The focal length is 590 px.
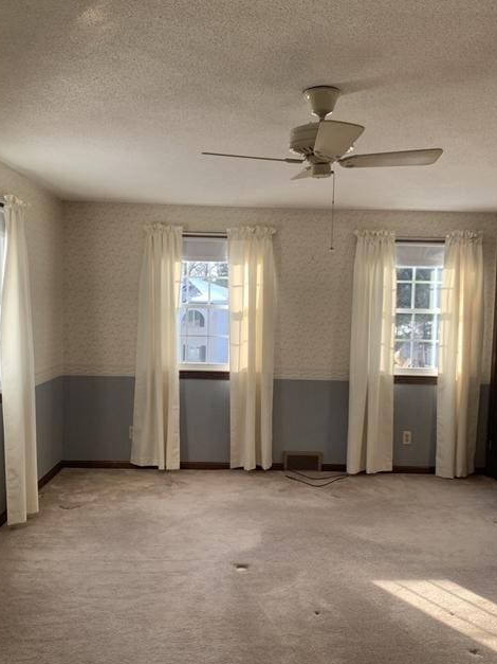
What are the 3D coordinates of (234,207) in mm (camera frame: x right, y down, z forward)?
(-130, -1143, 5452)

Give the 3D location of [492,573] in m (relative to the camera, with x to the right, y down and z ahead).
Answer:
(1.43, 1.42, 3.44)

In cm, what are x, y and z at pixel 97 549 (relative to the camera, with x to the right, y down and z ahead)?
(-94, 135, 368)

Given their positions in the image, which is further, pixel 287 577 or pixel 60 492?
pixel 60 492

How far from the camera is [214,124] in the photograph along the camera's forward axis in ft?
9.69

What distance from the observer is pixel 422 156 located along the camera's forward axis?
2511mm

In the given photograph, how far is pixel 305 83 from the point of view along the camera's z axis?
7.80ft

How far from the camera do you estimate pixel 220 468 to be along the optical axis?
5.51 meters

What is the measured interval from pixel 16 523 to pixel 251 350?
7.77ft

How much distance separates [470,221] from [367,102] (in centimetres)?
329

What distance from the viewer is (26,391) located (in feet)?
13.4

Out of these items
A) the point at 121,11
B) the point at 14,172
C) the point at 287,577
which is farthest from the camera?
the point at 14,172

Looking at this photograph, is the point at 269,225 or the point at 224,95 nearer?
the point at 224,95

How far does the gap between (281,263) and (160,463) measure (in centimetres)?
214

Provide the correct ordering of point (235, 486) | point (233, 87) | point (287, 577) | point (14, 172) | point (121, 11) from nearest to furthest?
point (121, 11)
point (233, 87)
point (287, 577)
point (14, 172)
point (235, 486)

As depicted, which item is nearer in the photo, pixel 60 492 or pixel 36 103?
pixel 36 103

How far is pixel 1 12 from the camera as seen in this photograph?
188 centimetres

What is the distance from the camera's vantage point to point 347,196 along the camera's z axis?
4.79 metres

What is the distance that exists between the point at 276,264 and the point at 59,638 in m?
3.62

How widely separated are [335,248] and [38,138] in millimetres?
2965

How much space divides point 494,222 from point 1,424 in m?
4.52

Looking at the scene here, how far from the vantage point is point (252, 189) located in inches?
180

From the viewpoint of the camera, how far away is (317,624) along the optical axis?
9.33 ft
